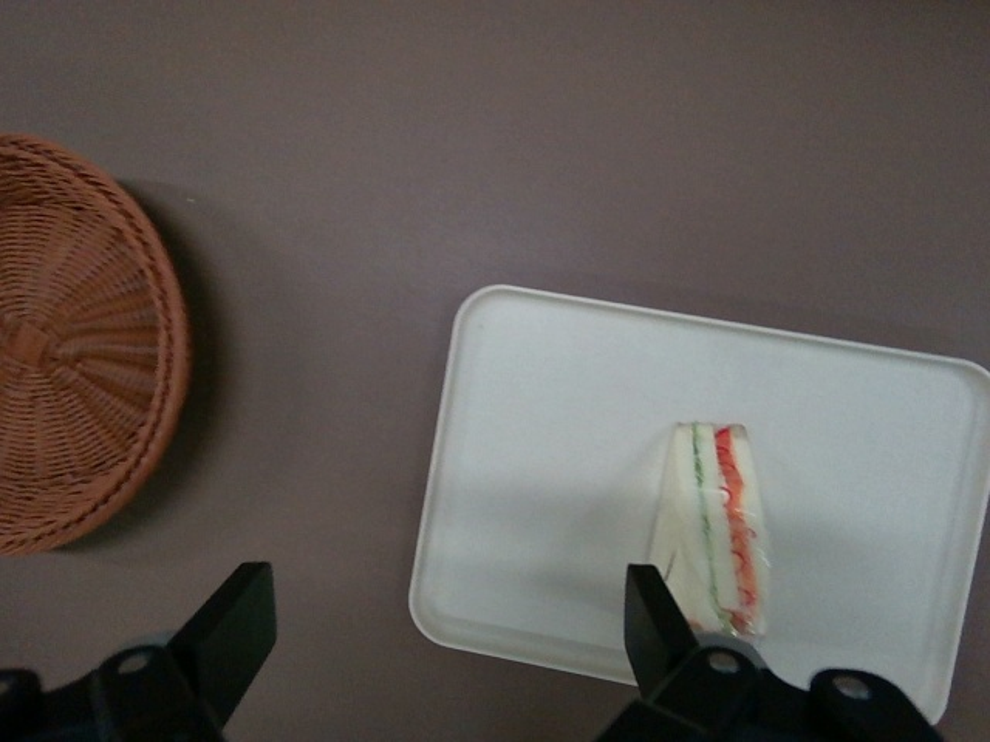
| closer to fingertips, the reddish-brown wicker basket seen at [76, 402] vs the sandwich seen at [721, 526] | the sandwich |
| fingertip-to-cream tray seen at [543, 464] lateral offset | 0.046 m right |
| gripper advance to level with the cream tray seen at [543, 464] | 0.265 m |
